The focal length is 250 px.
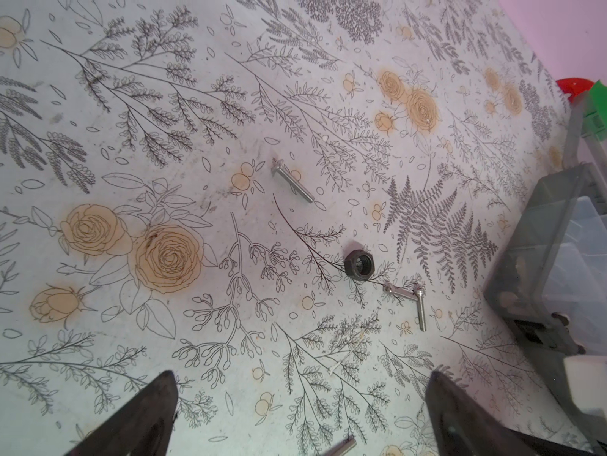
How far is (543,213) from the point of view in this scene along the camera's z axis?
0.278m

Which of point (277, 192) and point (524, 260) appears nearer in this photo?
point (277, 192)

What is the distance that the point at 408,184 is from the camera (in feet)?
0.788

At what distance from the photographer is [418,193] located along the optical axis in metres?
0.244

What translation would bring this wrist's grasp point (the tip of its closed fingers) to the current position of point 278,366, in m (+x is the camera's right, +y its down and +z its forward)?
(-0.018, 0.035, 0.077)

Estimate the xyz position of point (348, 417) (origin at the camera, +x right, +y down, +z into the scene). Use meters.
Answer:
(0.033, 0.132, 0.185)

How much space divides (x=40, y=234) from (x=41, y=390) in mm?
74

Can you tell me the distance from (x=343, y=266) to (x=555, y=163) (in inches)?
14.41

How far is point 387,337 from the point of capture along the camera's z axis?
20.7cm

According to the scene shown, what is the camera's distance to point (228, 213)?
173 millimetres

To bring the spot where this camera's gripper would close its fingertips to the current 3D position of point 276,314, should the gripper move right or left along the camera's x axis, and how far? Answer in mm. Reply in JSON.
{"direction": "left", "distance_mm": 20}

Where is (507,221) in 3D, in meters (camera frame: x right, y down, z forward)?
(0.236, -0.007, 0.293)

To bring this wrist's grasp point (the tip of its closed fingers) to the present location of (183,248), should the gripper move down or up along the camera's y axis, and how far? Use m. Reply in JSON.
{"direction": "up", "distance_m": 0.041}

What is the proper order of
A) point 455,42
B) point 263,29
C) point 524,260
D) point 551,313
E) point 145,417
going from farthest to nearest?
1. point 455,42
2. point 551,313
3. point 524,260
4. point 263,29
5. point 145,417

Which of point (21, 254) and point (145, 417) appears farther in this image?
point (21, 254)

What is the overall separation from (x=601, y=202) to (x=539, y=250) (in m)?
0.135

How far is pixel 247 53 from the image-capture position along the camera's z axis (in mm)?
195

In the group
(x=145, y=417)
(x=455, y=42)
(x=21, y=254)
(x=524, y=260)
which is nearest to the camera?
(x=145, y=417)

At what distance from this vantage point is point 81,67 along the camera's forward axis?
0.501 ft

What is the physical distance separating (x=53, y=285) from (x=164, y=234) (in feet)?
0.186

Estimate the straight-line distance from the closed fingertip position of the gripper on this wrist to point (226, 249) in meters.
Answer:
0.100

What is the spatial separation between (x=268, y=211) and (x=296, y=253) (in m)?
0.035

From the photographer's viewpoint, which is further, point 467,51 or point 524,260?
point 467,51

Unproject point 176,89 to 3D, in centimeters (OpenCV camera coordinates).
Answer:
(-8.4, -8.5, 17.2)

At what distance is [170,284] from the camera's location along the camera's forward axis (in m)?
0.154

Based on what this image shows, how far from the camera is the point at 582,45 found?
36.1cm

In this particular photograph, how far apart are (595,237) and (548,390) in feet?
0.543
